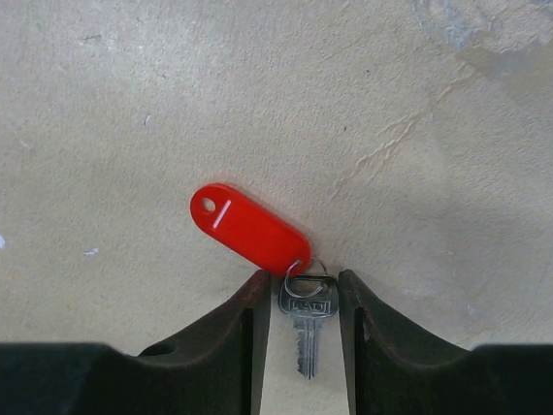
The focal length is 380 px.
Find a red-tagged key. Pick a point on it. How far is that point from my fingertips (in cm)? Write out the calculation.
Where the fingertips would meet: at (304, 278), depth ≈ 15.0 cm
Red-tagged key: at (224, 213), depth ≈ 13.8 cm
Forward = object depth − fingertip depth = 13.8 − 15.0 = -1.2 cm
Right of the fingertips ≈ -2.9 cm
Down from the fingertips ≈ -2.4 cm
Straight-line distance = √(forward² + right² + down²) = √((-1.2)² + (-2.9)² + (-2.4)²) = 4.0 cm
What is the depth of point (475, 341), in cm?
16.3
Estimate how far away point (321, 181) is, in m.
0.138
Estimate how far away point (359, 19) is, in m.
0.118
